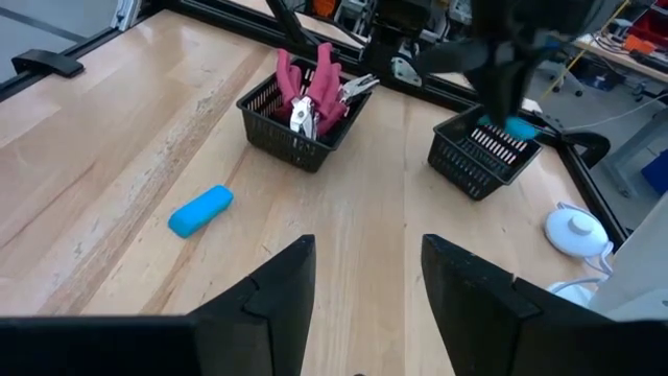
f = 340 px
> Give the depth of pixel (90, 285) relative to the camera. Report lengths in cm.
23.7
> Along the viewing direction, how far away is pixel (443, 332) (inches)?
3.5
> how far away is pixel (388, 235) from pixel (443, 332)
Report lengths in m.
0.267
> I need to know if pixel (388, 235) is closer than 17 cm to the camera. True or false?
false
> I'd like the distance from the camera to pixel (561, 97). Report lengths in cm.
328.0
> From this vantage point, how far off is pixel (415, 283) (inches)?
12.7
